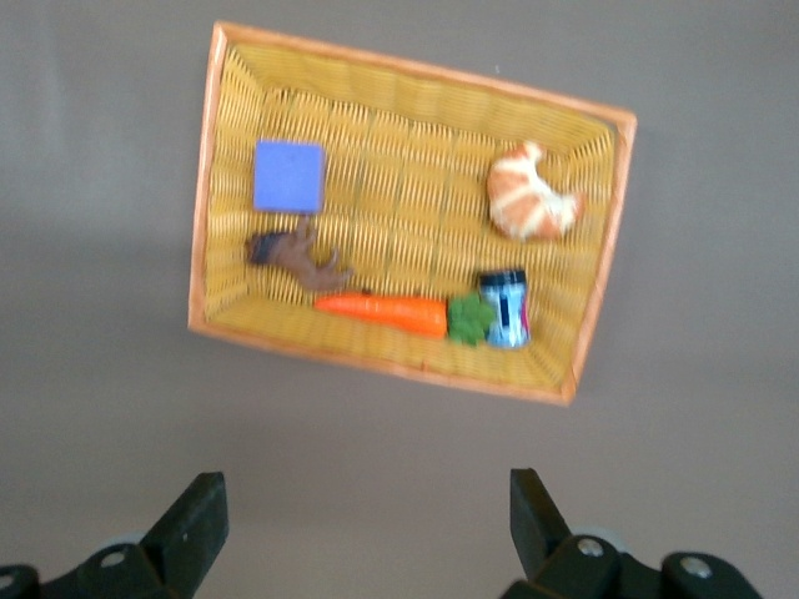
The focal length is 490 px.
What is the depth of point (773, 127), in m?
0.50
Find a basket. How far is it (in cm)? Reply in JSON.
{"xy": [412, 134], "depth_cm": 49.9}
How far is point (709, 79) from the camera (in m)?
0.50
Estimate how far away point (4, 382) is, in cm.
54.0
